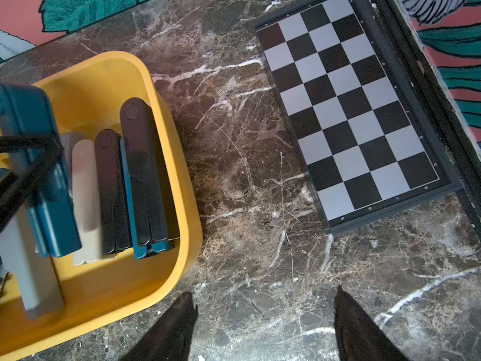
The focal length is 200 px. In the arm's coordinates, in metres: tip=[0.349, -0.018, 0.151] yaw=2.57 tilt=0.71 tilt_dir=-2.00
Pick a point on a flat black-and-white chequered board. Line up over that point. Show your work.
Flat black-and-white chequered board: pixel (348, 109)
Where the gripper would land: (278, 263)
Error right in the image ≈ 0.078 m
Error up in the image ≈ 0.151 m
Image right, in the arm's axes = (cos(yaw), sin(yaw)) = (cos(2.57), sin(2.57)) = (-0.841, 0.541)
Image up, in the arm's axes = (-sin(yaw), cos(yaw)) = (-0.541, -0.841)
Move = error right * image right + error up * image up = 0.078 * (-0.841, 0.541) + 0.151 * (-0.541, -0.841) = (-0.147, -0.085) m
Target = tip + move = (0.349, -0.018) + (-0.147, -0.085) = (0.202, -0.103) m
Distance to move = sqrt((-0.147)^2 + (-0.085)^2) = 0.170 m
Lined up before moving (within 0.02 m)? 0.170 >= 0.02, so no
